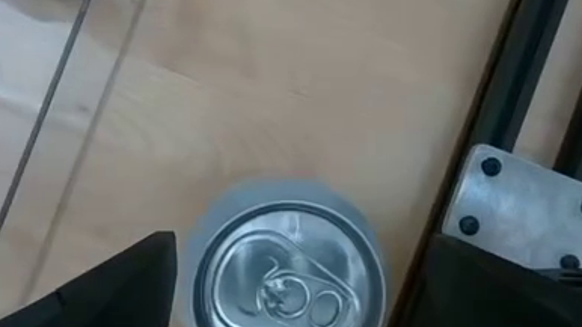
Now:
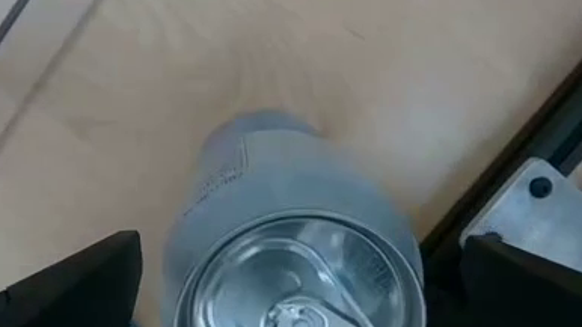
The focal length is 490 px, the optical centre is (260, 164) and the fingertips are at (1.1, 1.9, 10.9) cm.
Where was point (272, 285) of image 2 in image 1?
[256, 270]
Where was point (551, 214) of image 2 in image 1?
[510, 186]
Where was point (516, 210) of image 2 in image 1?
[479, 191]
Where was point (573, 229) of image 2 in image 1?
[536, 193]
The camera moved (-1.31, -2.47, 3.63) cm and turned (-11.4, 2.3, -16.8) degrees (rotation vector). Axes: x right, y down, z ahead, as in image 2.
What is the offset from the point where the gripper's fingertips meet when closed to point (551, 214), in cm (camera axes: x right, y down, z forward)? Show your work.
Same point in image 1: (510, 186)
Lens distortion: small
Corrected for the turn = (510, 186) rotated by (11.4, -2.3, 16.8) degrees = (483, 157)
Shift in x = 483 - 551 = -68 px
Pixels from centre = 483 - 260 = 223 px
Depth = (focal length * move right - pixels from centre * move ahead) / shift = (490 * (-1.31) - 223 * 3.63) / (-68) = (-641.9 - 809.49) / (-68) = -1451.39 / (-68) = 21.3 cm
Right of the camera: about 12.8 cm
Down from the camera: about 2.2 cm
From the fingertips = (right, down, depth) - fingertips = (12.8, 2.2, 21.3) - (1.1, 1.9, 10.9) = (11.7, 0.3, 10.4) cm
Between the fingers? no
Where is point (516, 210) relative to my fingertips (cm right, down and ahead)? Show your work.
Same point in image 1: (479, 191)
Lens distortion: small
Corrected for the turn = (479, 191) rotated by (11.4, -2.3, 16.8) degrees = (453, 153)
Shift in x = 453 - 516 = -63 px
Pixels from centre = 453 - 260 = 193 px
Depth = (focal length * move right - pixels from centre * move ahead) / shift = (490 * (-1.31) - 193 * 3.63) / (-63) = (-641.9 - 700.59) / (-63) = -1342.49 / (-63) = 21.3 cm
Right of the camera = (x - centre x) * depth / focal length = (516 - 260) * 21.3 / 490 = 11.1 cm
Down from the camera = (y - centre y) * depth / focal length = (210 - 164) * 21.3 / 490 = 2.0 cm
From the fingertips = (right, down, depth) - fingertips = (11.1, 2.0, 21.3) - (1.1, 1.9, 10.9) = (10.0, 0.1, 10.4) cm
Between the fingers? no
